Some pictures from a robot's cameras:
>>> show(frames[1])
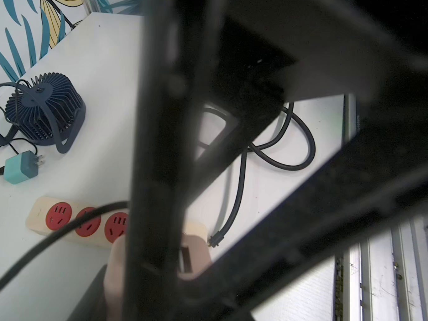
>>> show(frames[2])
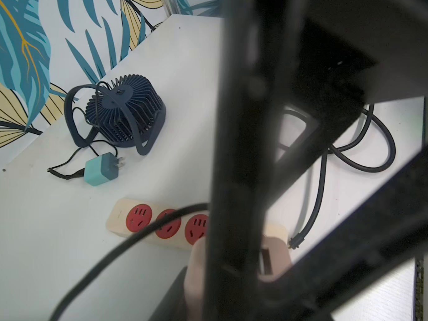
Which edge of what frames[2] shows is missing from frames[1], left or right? left
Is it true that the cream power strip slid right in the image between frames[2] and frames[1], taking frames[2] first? no
